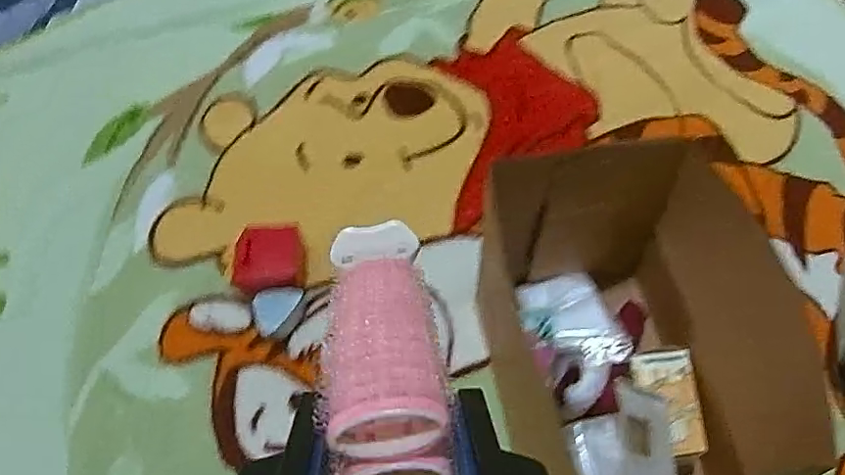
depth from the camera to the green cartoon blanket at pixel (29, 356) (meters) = 0.477
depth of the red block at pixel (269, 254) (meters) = 0.487
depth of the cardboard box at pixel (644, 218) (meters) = 0.417
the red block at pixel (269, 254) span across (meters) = 0.061
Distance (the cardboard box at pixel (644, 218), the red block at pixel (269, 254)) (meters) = 0.295
